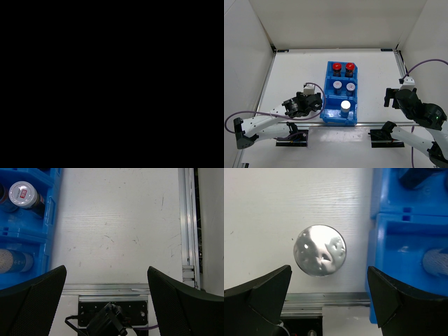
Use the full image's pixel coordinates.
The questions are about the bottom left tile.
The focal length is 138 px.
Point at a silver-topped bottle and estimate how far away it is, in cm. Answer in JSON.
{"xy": [10, 261], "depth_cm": 29.5}
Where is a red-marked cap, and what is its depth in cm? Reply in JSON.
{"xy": [22, 193], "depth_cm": 32.0}
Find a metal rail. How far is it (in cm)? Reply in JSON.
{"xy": [187, 220], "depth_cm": 45.6}
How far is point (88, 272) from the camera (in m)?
0.412
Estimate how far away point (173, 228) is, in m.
0.427
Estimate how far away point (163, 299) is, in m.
0.101
